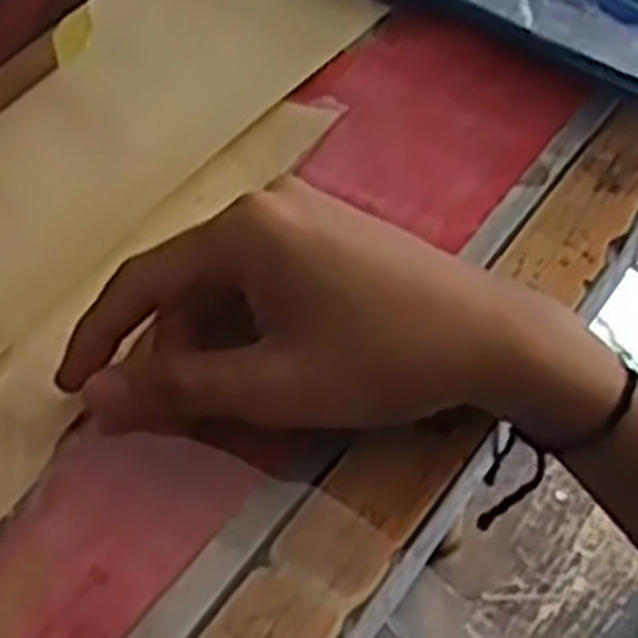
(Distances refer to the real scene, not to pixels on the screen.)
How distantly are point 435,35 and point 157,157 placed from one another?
0.128 m

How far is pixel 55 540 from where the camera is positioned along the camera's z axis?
0.368m

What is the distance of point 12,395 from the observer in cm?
40.1

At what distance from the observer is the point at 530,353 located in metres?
0.348

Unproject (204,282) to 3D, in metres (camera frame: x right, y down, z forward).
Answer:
(-0.035, -0.011, 0.372)

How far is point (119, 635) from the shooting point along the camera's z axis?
0.358 metres

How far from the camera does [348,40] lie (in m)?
0.499

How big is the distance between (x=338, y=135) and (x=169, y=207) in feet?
0.238

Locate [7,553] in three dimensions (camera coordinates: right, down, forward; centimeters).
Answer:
(-9.0, 6.7, 36.6)

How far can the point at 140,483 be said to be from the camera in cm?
38.0

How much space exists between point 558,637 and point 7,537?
3.085 feet

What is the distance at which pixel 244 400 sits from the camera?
36.5cm

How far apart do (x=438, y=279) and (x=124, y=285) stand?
97 mm

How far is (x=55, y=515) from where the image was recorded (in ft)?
1.218

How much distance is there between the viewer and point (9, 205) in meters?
0.458

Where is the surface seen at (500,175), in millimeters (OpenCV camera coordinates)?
(68, -54, 451)
